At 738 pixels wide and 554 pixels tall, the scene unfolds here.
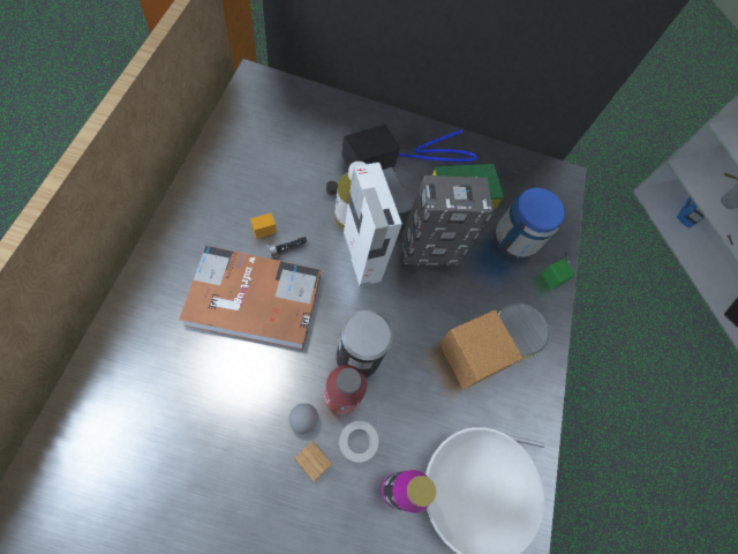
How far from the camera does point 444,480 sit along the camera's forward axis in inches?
25.54

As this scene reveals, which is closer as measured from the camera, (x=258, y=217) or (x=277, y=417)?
(x=277, y=417)

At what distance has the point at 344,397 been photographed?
0.596 m

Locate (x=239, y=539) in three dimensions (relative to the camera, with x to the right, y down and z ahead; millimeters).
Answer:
(-162, 328, 597)

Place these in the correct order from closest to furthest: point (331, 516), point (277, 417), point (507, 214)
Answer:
point (331, 516), point (277, 417), point (507, 214)

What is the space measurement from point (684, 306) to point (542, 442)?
131.0 centimetres

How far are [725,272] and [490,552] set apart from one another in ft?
5.492

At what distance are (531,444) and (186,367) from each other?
507 mm

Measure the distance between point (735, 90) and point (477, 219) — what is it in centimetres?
231.5

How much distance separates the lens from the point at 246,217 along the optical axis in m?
0.782

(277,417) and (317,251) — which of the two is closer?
(277,417)

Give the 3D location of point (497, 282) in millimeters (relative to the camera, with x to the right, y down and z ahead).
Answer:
(216, 8, 790)

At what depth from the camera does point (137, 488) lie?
0.607 metres

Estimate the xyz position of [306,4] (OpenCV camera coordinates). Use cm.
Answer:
(-12.3, -53.7, 93.4)

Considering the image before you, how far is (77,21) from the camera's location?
72.41 inches

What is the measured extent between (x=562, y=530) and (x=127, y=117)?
4.693 feet

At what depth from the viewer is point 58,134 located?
1.627 meters

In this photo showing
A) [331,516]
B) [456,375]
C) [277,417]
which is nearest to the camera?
[331,516]

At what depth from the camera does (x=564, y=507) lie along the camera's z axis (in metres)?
1.336

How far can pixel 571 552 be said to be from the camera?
4.234 feet

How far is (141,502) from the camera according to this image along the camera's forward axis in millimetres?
601

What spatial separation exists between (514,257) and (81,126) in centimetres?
157.5

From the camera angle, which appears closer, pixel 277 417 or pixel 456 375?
pixel 277 417
